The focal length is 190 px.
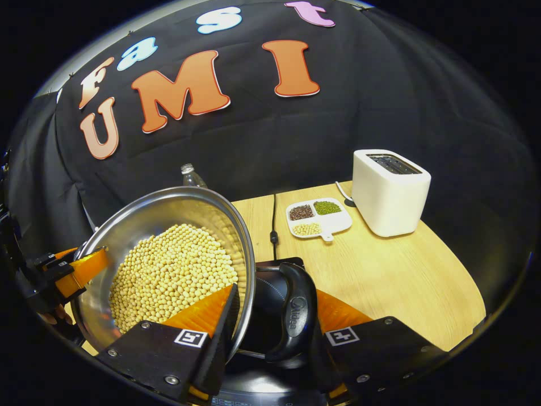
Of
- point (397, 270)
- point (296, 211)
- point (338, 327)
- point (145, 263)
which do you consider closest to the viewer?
point (338, 327)

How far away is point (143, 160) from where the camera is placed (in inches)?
23.65

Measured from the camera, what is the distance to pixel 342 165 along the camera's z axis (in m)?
0.66

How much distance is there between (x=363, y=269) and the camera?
0.28 metres

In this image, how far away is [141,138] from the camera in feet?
1.80

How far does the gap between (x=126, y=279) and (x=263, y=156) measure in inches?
22.48

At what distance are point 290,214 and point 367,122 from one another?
0.49 meters

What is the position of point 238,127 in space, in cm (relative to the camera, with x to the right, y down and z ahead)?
(-10.0, -28.7, 57.0)

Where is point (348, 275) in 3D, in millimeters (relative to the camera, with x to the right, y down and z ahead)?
(134, 133, 275)

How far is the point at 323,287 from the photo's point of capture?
0.27 metres

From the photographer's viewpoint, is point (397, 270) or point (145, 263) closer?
point (145, 263)

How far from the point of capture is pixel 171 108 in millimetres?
502

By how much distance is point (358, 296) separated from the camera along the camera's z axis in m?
0.23

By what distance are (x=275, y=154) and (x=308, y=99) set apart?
0.825 feet

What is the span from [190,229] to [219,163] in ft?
1.50

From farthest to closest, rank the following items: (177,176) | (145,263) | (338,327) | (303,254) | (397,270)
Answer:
(177,176) → (303,254) → (397,270) → (145,263) → (338,327)

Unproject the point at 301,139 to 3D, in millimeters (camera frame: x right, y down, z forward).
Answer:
(108, -247, 600)

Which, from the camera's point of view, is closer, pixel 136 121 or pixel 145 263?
pixel 145 263

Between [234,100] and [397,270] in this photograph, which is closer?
[397,270]

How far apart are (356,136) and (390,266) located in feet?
1.73

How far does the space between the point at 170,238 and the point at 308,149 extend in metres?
0.55

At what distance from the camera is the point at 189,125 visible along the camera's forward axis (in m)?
0.55

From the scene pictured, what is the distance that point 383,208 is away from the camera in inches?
11.95
